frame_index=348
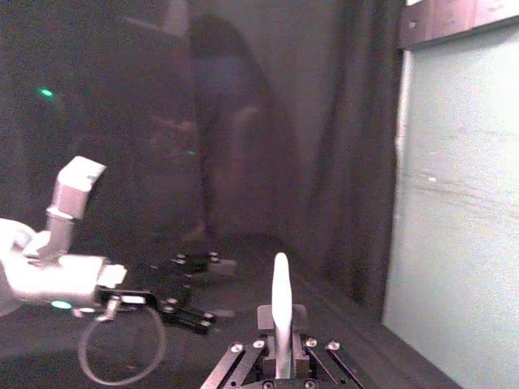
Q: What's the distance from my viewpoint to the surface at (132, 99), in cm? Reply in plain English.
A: The camera is 72.9 centimeters from the surface at (132, 99).
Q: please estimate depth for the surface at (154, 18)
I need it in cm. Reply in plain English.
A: It's roughly 69.7 centimeters from the lens.
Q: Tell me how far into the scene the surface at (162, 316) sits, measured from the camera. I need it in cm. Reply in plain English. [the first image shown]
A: 34.6 centimeters or so.
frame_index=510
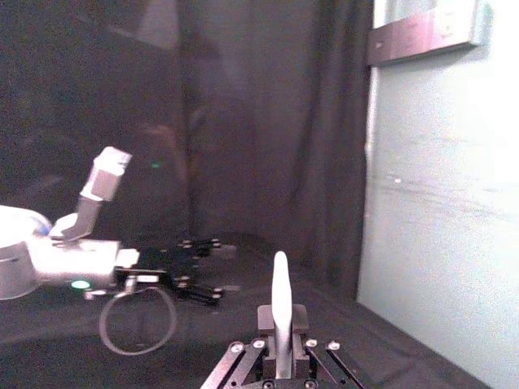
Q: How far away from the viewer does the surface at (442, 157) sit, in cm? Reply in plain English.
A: 72.7 centimeters from the camera.
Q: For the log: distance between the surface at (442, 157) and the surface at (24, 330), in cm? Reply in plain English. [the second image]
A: roughly 84.3 centimeters
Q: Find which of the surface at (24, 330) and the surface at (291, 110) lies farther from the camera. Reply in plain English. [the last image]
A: The farther one is the surface at (291, 110).
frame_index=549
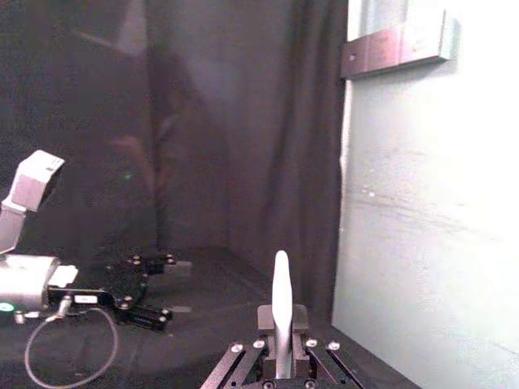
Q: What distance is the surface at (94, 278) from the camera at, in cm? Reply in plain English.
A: 36.5 centimeters from the camera.
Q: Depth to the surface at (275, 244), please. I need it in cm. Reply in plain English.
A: Estimated at 91.9 centimeters.
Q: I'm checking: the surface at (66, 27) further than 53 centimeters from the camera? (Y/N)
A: Y
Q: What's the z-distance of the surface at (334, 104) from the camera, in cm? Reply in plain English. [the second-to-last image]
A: About 87.7 centimeters.
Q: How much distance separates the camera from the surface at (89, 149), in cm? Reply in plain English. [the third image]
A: Looks like 73.8 centimeters.
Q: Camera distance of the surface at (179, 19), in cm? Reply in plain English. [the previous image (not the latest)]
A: The depth is 75.7 centimeters.
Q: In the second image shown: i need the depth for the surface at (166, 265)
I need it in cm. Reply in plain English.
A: 40.4 centimeters.
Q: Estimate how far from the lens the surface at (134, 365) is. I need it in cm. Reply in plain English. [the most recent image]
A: Roughly 40.0 centimeters from the viewpoint.
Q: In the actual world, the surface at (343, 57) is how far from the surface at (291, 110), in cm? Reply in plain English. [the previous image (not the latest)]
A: They're about 19.6 centimeters apart.
